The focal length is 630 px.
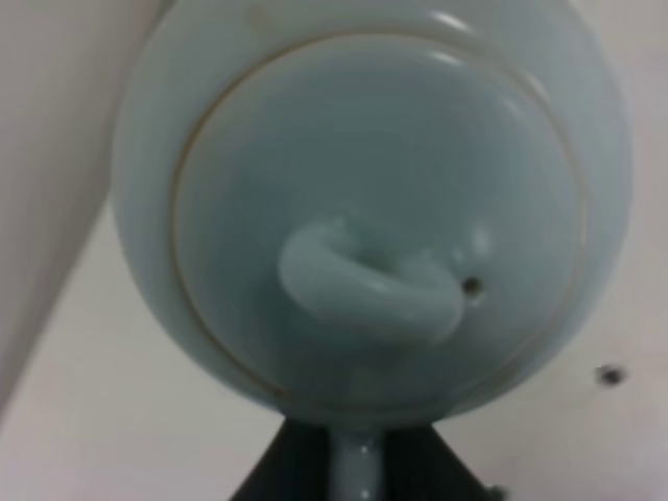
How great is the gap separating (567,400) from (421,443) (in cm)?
22.5

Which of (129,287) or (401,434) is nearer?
(401,434)

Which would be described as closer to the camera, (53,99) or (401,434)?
(401,434)

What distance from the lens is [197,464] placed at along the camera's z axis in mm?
378

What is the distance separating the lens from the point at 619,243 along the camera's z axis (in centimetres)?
27.8

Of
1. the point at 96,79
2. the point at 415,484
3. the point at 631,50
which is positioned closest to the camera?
the point at 415,484

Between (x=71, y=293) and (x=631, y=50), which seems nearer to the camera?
(x=631, y=50)

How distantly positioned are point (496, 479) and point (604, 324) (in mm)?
93

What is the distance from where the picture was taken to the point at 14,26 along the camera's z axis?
1.237 ft

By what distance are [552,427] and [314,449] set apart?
9.33 inches

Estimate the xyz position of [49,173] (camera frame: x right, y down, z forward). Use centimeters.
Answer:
(-18.1, -5.1, 40.1)

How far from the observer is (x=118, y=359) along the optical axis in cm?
39.2

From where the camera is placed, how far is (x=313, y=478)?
88 millimetres

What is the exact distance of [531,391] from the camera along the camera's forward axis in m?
0.302

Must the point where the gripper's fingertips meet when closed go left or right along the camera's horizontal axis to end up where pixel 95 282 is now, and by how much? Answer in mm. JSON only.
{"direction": "left", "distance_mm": 154}

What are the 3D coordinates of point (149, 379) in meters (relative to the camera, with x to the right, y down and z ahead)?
(-0.114, 0.075, 0.385)

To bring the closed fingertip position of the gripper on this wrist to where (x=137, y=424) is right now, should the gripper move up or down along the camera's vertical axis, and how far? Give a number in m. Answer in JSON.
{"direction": "down", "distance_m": 0.074}

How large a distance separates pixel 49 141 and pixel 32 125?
13mm

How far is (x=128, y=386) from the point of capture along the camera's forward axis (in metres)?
0.392

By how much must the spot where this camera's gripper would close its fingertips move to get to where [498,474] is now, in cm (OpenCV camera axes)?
(7.5, 7.7, 18.9)

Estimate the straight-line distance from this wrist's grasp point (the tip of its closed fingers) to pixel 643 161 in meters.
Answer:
0.209

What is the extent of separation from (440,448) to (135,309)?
12.55 inches

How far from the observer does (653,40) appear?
0.266 meters

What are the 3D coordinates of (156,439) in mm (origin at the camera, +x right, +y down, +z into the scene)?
(-111, 112, 388)

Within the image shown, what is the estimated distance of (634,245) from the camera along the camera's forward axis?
0.916 ft

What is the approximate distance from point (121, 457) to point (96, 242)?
0.135 meters

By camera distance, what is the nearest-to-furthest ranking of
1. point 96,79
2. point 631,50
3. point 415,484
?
point 415,484 → point 631,50 → point 96,79
